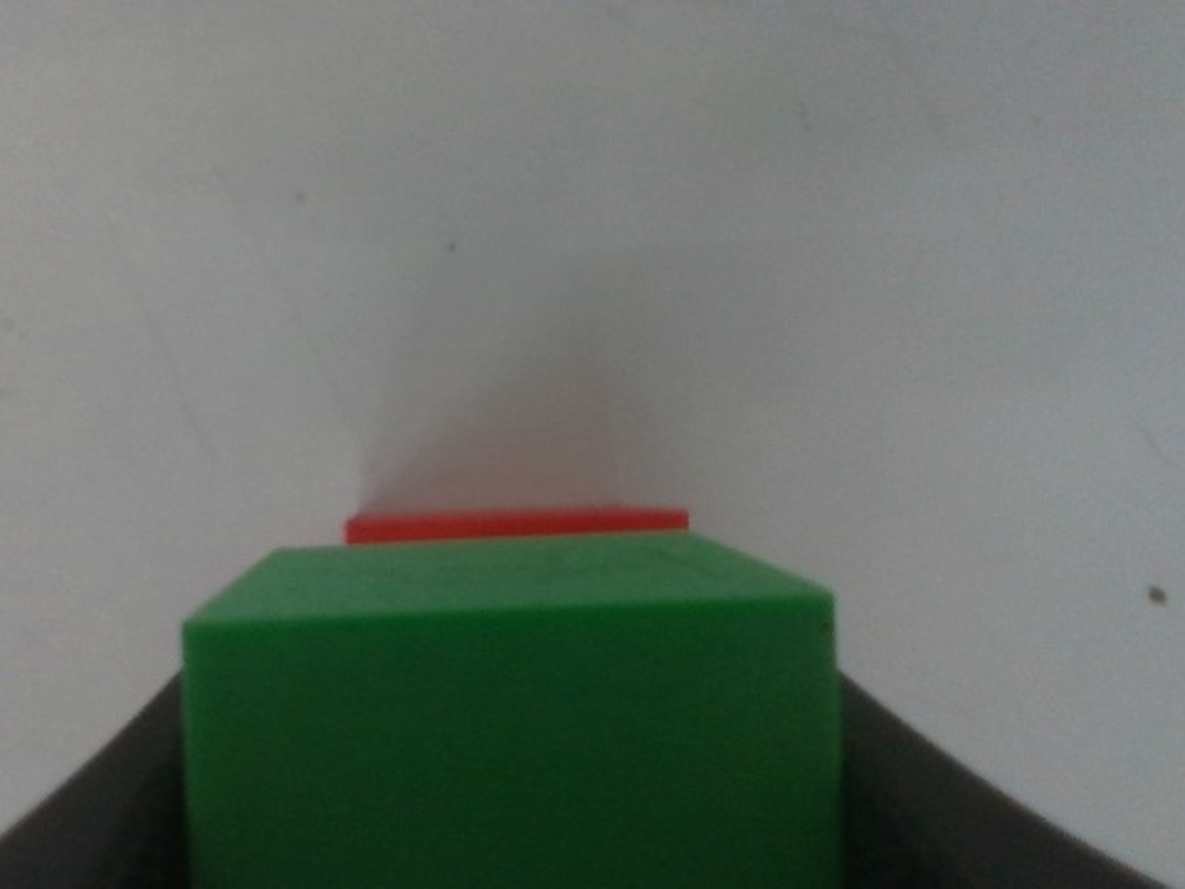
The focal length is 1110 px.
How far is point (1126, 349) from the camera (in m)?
0.208
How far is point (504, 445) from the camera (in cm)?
20.4
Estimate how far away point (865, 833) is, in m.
0.087
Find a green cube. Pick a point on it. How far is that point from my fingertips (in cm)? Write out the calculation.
Where the fingertips would meet: at (511, 718), depth ≈ 11.9 cm
Green cube: at (499, 714), depth ≈ 9.0 cm
Forward = object depth − fingertip depth = 9.0 − 11.9 = -2.9 cm
Right of the fingertips ≈ -0.2 cm
Down from the fingertips ≈ -0.7 cm
Straight-line distance = √(forward² + right² + down²) = √((-2.9)² + (-0.2)² + (-0.7)²) = 3.0 cm
